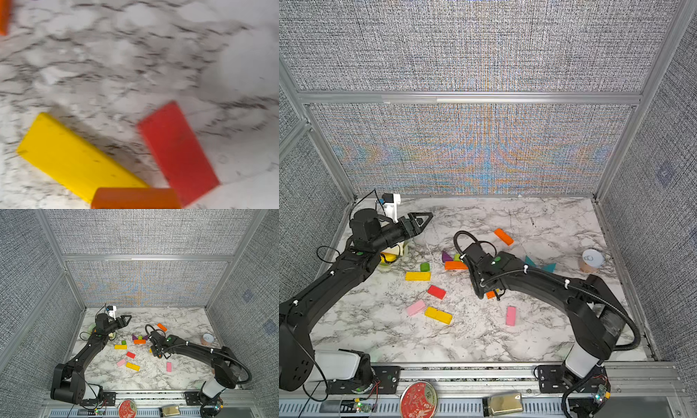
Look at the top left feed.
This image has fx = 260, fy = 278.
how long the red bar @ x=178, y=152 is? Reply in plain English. In real life, the red bar @ x=178, y=152 is about 2.4 inches long.
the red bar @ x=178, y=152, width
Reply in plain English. Width-wise, the red bar @ x=178, y=152 comes in at 1.2 inches.
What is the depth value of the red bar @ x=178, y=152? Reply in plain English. The camera depth at the red bar @ x=178, y=152 is 6.5 inches.
